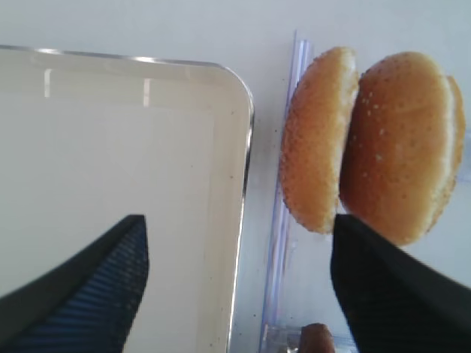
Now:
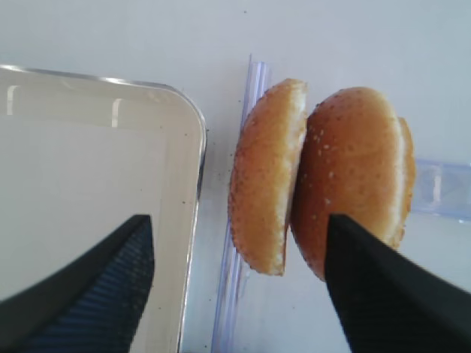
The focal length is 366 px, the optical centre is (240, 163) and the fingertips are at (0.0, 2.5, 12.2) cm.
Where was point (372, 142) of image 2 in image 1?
[421, 97]
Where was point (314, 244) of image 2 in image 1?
[365, 200]
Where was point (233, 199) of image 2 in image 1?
[287, 158]
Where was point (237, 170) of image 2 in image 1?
[291, 131]
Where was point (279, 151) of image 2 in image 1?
[332, 107]
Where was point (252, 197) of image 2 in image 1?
[306, 153]
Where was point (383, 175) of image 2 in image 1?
[434, 127]
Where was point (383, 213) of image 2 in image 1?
[434, 164]
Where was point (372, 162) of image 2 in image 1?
[423, 116]
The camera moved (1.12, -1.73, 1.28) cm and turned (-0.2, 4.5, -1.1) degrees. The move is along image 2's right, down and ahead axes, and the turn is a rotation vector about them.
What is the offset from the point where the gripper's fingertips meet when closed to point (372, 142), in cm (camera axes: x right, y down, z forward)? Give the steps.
Same point in image 1: (421, 97)
Lens distortion: small
Without the rotation = (421, 97) rotated by (0.2, -4.5, 1.1) degrees = (388, 101)
Disparity in y = 101 - 142 = -41 px
Pixels from centre = 101 - 163 = -62 px
Depth = (focal length * move down - pixels from centre * move ahead) / disparity = (366 * (-1.73) - (-62) * 1.28) / (-41) = (-633.18 - (-79.36)) / (-41) = -553.82 / (-41) = 13.5 cm
Right of the camera = (x - centre x) * depth / focal length = (372 - 240) * 13.5 / 366 = 4.9 cm
Down from the camera = (y - centre y) * depth / focal length = (142 - 163) * 13.5 / 366 = -0.8 cm
Offset = (right, down, depth) - fingertips = (4.9, -0.8, 13.5) - (0.0, 2.5, 12.2) = (4.9, -3.3, 1.3) cm
Would the fingertips close on that exact spot? no
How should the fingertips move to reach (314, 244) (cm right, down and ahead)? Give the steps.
Same point in image 1: (365, 200)
Lens distortion: small
Without the rotation = (365, 200) rotated by (0.2, -4.5, 1.1) degrees = (333, 200)
Disparity in y = 200 - 244 = -44 px
Pixels from centre = 200 - 163 = 37 px
Depth = (focal length * move down - pixels from centre * move ahead) / disparity = (366 * (-1.73) - 37 * 1.28) / (-44) = (-633.18 - 47.36) / (-44) = -680.54 / (-44) = 15.5 cm
Right of the camera = (x - centre x) * depth / focal length = (314 - 240) * 15.5 / 366 = 3.1 cm
Down from the camera = (y - centre y) * depth / focal length = (244 - 163) * 15.5 / 366 = 3.4 cm
Offset = (right, down, depth) - fingertips = (3.1, 3.4, 15.5) - (0.0, 2.5, 12.2) = (3.1, 0.9, 3.3) cm
Would the fingertips close on that exact spot? no
